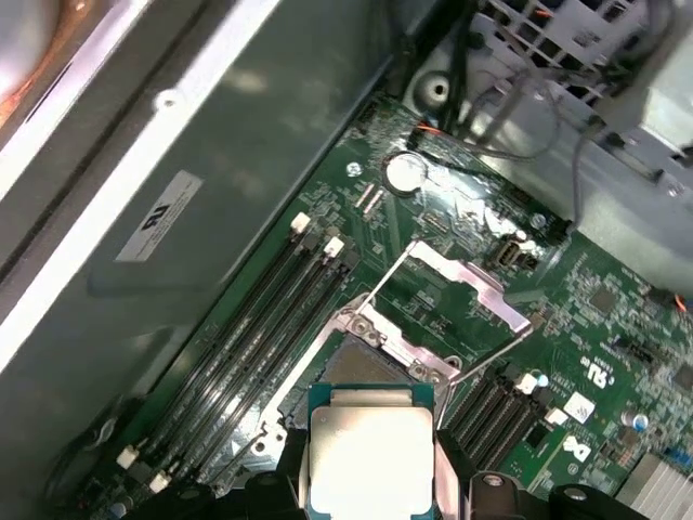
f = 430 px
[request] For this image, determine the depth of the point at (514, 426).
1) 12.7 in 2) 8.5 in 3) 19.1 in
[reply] 2
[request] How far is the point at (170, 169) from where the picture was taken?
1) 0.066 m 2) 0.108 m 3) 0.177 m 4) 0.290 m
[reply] 2
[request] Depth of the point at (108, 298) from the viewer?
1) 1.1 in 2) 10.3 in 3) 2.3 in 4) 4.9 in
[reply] 4
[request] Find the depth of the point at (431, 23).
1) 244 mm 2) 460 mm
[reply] 1
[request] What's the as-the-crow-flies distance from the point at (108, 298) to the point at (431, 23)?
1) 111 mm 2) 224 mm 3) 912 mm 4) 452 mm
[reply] 2
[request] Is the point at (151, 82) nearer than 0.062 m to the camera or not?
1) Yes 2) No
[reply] 2
